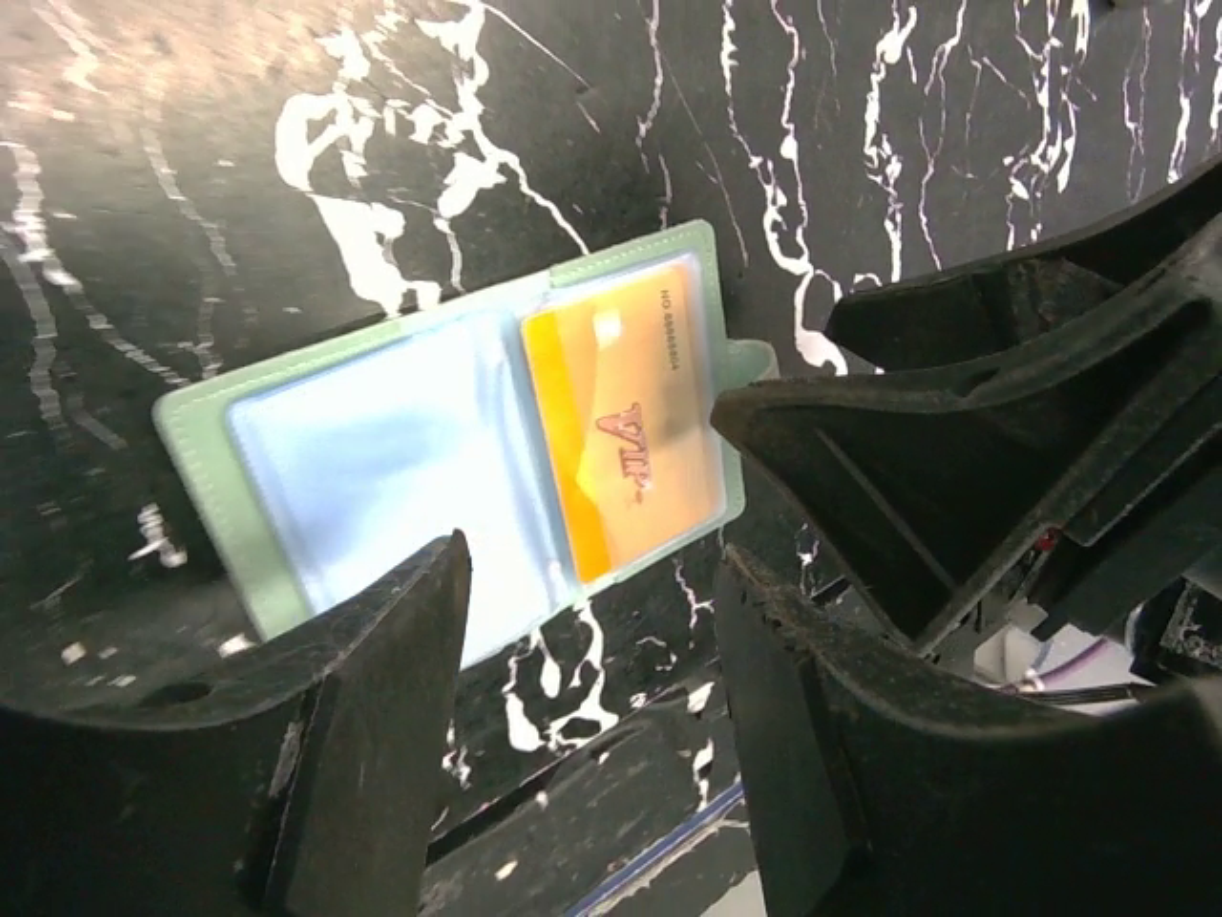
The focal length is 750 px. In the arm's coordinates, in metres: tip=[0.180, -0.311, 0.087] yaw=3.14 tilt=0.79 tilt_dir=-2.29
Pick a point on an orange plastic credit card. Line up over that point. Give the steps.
Orange plastic credit card: pixel (617, 358)
Where the gripper would land: (453, 469)
Error right in the picture ~ 0.049 m
Error up in the picture ~ 0.026 m
Picture right, in the arm's axes = (cos(yaw), sin(yaw)) = (cos(3.14), sin(3.14)) = (-1.000, 0.002)
Picture up, in the arm's axes = (-sin(yaw), cos(yaw)) = (-0.002, -1.000)
Move = error right * picture right + error up * picture up = 0.049 * (-1.000, 0.002) + 0.026 * (-0.002, -1.000) = (-0.049, -0.026) m
New position = tip + move = (0.180, -0.311) + (-0.049, -0.026) = (0.131, -0.337) m
Distance to move = sqrt((-0.049)**2 + (-0.026)**2) = 0.055 m
Lined up before moving (within 0.02 m)? 0.055 >= 0.02, so no
